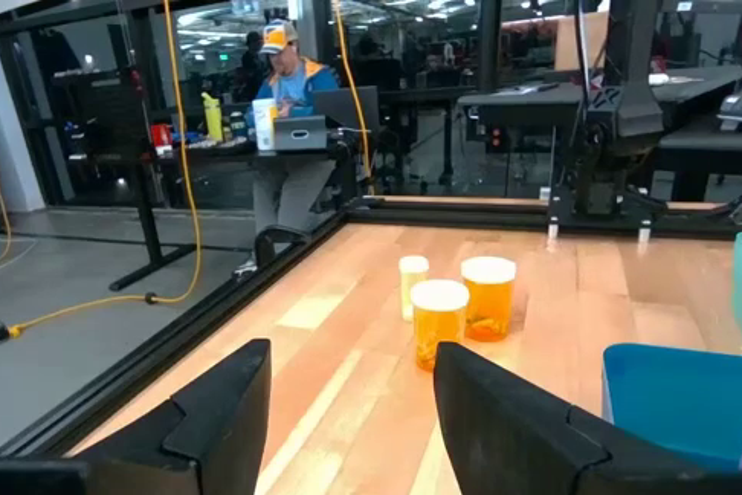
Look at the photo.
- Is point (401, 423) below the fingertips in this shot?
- yes
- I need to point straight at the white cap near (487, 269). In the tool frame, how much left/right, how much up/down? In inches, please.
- right 5.6 inches; down 3.2 inches
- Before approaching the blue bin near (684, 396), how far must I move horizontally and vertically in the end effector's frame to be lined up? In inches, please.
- right 8.4 inches; down 4.3 inches
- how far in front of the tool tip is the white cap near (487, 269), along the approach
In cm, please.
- 31.0 centimetres
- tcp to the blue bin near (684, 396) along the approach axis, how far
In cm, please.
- 15.6 centimetres
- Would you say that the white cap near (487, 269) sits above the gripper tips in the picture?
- yes
